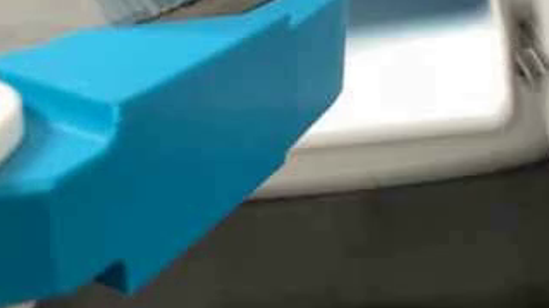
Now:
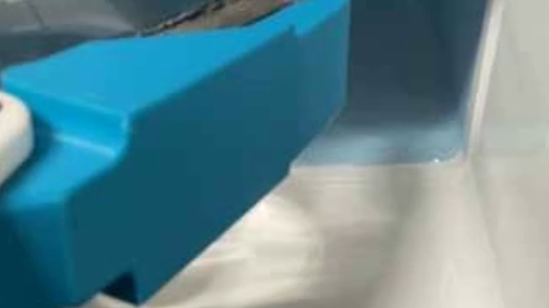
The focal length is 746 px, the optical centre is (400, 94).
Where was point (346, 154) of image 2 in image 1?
[419, 33]
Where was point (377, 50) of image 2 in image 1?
out of view
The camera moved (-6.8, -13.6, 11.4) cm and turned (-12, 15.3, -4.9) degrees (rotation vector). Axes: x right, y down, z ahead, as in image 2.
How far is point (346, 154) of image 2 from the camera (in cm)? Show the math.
Match in image 1: (419, 33)
Lens distortion: small
With the camera's turn undone = (419, 33) rotated by (12, -15.3, 4.9) degrees = (225, -141)
Disparity in y = -141 − 154 = -295 px
Pixels from centre = -141 − 94 = -235 px
Depth = (focal length × move down − pixels from centre × move ahead) / disparity = (746 × (-13.6) − (-235) × 11.4) / (-295) = (-10145.6 − (-2679)) / (-295) = -7466.6 / (-295) = 25.3 cm
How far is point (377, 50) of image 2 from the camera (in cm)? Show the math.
Match in image 1: out of view, so can't triangulate
Estimated depth ≈ 29.1 cm
